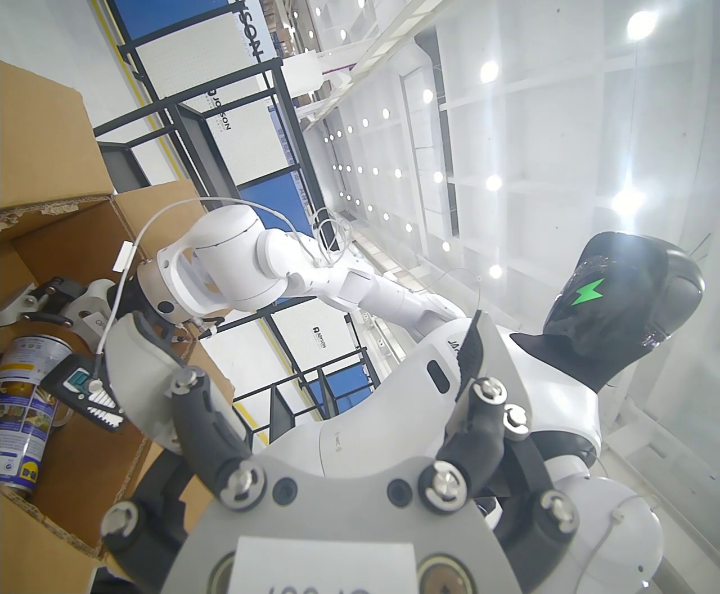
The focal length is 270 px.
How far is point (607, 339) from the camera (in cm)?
40.3
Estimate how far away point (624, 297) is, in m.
0.391
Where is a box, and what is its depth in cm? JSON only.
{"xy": [68, 485], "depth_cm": 21.5}
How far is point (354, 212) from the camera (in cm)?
645.6
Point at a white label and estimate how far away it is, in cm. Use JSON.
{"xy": [126, 252], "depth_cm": 24.0}
